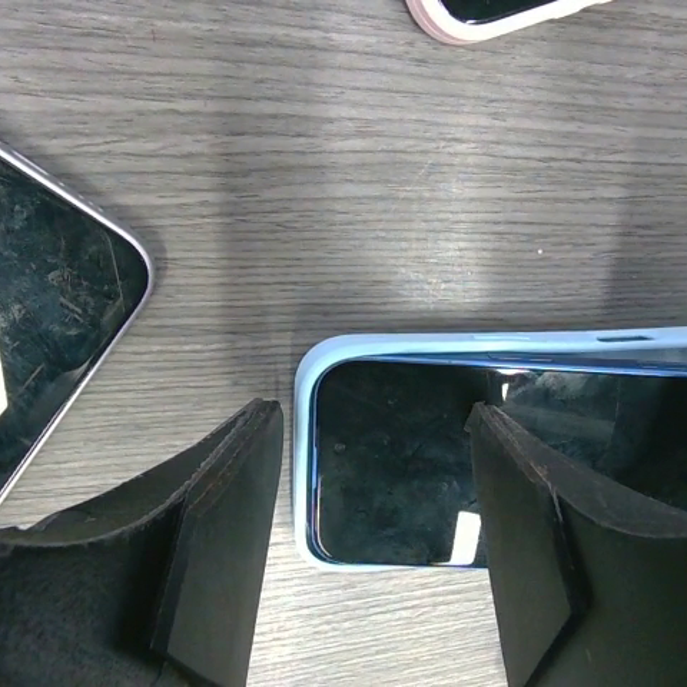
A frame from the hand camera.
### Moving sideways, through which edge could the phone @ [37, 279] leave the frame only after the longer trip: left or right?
right

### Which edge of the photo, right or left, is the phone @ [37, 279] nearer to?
left

